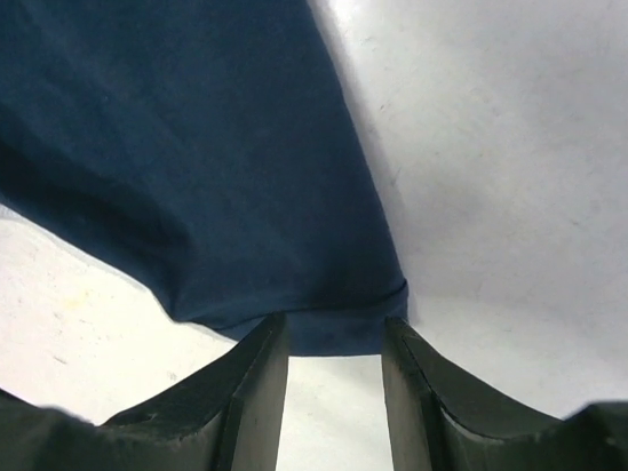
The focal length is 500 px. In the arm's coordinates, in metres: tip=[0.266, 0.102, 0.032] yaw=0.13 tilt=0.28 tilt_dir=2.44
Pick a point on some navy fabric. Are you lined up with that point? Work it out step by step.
Navy fabric: pixel (135, 113)
Going straight down, the gripper lands at: (345, 286)
Gap right in the image ≈ -0.060 m
Gap up in the image ≈ 0.054 m
Image right, in the arm's axes = (cos(yaw), sin(yaw)) = (cos(0.13), sin(0.13)) = (0.992, 0.130)
Image up, in the arm's axes = (-sin(yaw), cos(yaw)) = (-0.130, 0.992)
Move = gap right · image right + gap up · image up = -0.060 · (0.992, 0.130) + 0.054 · (-0.130, 0.992) = (-0.067, 0.046) m
Goal = tip + move = (0.266, 0.102) + (-0.067, 0.046) = (0.199, 0.148) m
Length of the move = √((-0.067)² + 0.046²) = 0.081 m
Lined up (within 0.02 m)? 0.081 ≥ 0.02, so no
